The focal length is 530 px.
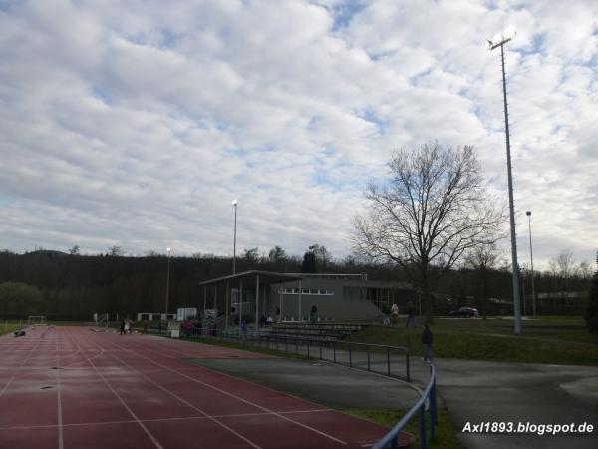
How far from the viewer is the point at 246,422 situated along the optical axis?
991 cm

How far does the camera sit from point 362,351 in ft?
93.0

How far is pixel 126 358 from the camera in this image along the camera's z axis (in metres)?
23.6

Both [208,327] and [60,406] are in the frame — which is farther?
[208,327]

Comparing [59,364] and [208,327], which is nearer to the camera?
[59,364]

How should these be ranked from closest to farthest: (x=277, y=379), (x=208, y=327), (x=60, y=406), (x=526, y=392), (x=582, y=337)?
(x=60, y=406), (x=526, y=392), (x=277, y=379), (x=582, y=337), (x=208, y=327)

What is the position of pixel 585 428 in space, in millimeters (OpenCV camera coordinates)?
(5018, 3569, 9242)

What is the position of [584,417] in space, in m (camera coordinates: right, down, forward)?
(5.49, 3.71, 10.15)

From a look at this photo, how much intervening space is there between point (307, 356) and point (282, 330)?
1510cm

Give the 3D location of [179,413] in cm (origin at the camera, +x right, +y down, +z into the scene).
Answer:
(-242, 383, 1070)

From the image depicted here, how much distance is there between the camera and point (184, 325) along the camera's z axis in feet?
146

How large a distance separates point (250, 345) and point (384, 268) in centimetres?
1195

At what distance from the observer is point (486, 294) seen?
5294cm

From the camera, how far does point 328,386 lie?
48.3 ft

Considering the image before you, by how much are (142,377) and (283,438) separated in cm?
923

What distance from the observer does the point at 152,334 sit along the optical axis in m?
52.0

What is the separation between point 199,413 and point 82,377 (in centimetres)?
736

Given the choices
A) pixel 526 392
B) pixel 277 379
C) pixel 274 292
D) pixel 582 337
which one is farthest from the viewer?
pixel 274 292

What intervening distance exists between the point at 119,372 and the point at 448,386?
1073cm

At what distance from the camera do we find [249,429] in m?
9.31

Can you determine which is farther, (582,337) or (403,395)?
(582,337)

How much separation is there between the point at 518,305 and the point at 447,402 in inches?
637

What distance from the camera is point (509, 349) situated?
77.0ft
